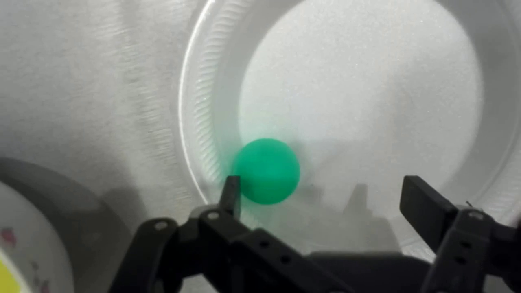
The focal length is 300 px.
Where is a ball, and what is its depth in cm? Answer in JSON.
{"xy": [267, 171], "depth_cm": 17.1}
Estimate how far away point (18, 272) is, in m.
0.133
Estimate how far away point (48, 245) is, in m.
0.160
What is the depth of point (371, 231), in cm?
20.4
